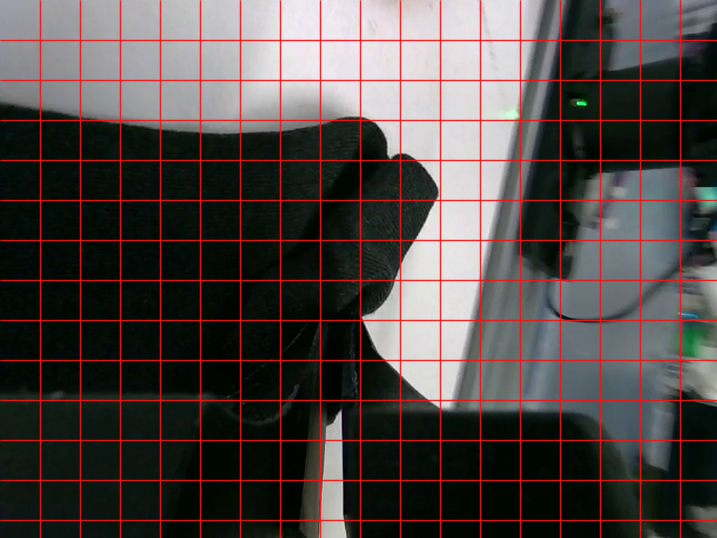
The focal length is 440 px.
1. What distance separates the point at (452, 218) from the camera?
The point at (452, 218) sits about 214 mm away.
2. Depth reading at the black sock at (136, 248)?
The camera is 110 mm from the black sock at (136, 248).
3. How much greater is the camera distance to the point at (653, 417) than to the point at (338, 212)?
429 mm.
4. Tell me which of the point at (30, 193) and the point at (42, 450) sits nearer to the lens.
The point at (42, 450) is closer.
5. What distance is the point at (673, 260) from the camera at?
The camera is 572 mm from the point at (673, 260).
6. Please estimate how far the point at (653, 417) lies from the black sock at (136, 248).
About 663 mm.
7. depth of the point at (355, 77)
164 mm, roughly.
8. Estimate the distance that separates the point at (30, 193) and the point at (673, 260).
My estimate is 684 mm.
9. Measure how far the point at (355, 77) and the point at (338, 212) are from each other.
About 61 mm.
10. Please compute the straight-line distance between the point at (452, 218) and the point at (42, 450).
The distance is about 200 mm.
